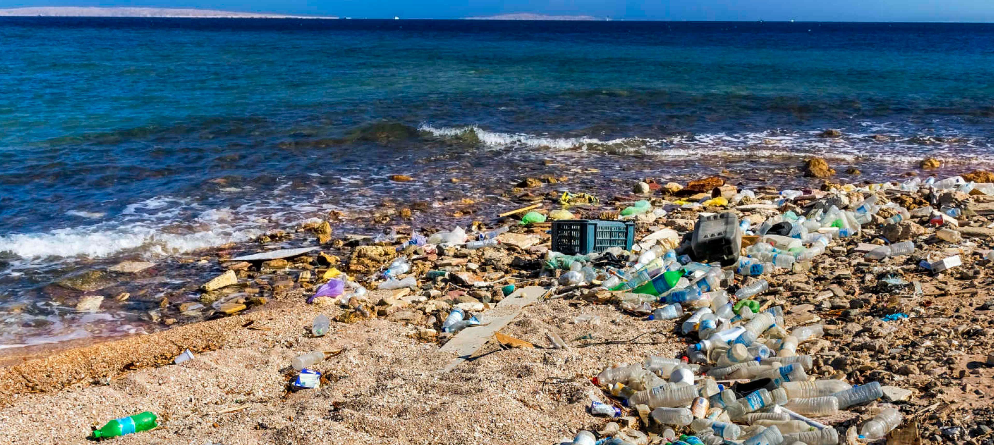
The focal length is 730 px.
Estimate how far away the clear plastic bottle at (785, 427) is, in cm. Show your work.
Opposite edges: (747, 429), (816, 428)
Actual size ≈ 30.4 cm
Size in pixels = √((816 − 747)² + (429 − 428)²) = 69 px
Distance = focal length × actual size ÷ size in pixels = 730 × 30.4 ÷ 69 = 321.6 cm
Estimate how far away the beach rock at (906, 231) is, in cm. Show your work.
Opposite edges: (884, 236), (925, 228)
Actual size ≈ 36.2 cm
Size in pixels = √((925 − 884)² + (236 − 228)²) = 42 px
Distance = focal length × actual size ÷ size in pixels = 730 × 36.2 ÷ 42 = 629.2 cm
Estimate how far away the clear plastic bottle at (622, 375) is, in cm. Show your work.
Opposite edges: (595, 378), (643, 369)
Actual size ≈ 26.3 cm
Size in pixels = √((643 − 595)² + (378 − 369)²) = 49 px
Distance = focal length × actual size ÷ size in pixels = 730 × 26.3 ÷ 49 = 391.8 cm
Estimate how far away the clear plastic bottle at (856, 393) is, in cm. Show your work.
Opposite edges: (837, 401), (881, 389)
Actual size ≈ 21.6 cm
Size in pixels = √((881 − 837)² + (401 − 389)²) = 46 px
Distance = focal length × actual size ÷ size in pixels = 730 × 21.6 ÷ 46 = 342.8 cm
